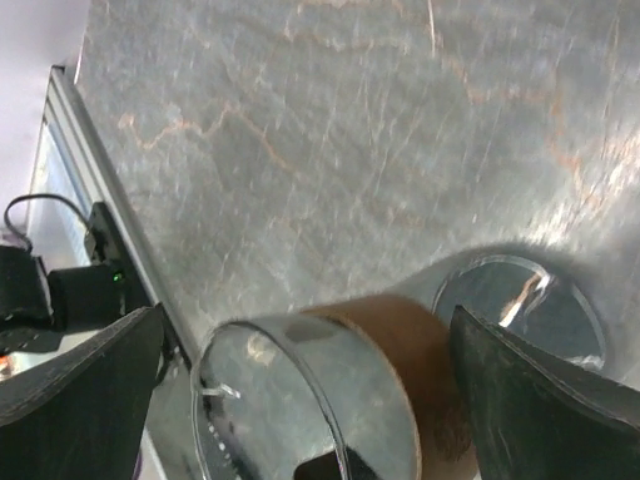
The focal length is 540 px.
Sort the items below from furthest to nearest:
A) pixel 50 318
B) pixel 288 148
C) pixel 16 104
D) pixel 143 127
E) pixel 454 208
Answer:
1. pixel 16 104
2. pixel 143 127
3. pixel 50 318
4. pixel 288 148
5. pixel 454 208

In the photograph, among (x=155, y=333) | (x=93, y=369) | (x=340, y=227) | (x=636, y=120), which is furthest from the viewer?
(x=340, y=227)

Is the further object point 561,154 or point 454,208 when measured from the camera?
point 454,208

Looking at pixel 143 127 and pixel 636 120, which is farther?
pixel 143 127

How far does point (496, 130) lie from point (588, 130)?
3.7 centimetres

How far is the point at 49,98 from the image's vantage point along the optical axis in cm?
67.1

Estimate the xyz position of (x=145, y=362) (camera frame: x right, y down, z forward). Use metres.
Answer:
(-0.045, 0.032, 0.137)

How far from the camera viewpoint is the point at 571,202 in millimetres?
204

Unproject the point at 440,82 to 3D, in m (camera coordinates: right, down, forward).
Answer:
(0.053, -0.070, 0.243)

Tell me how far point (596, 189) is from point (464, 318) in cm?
9.3

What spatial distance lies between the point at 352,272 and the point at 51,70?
541mm

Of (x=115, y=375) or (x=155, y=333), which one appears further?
(x=155, y=333)

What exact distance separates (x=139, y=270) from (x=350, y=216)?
0.890 feet

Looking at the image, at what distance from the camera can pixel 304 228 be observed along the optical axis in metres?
0.322

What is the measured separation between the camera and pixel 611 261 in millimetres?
195

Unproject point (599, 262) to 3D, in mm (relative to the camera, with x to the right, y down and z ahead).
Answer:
(102, 8, 198)

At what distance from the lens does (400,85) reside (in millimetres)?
260

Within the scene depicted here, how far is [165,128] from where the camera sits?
0.443 metres

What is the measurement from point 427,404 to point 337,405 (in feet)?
0.079

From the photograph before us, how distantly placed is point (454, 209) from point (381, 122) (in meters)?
0.061

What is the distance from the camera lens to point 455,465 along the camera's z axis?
14.6cm

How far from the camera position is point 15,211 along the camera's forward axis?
78.8 centimetres

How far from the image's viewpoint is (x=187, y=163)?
1.384ft
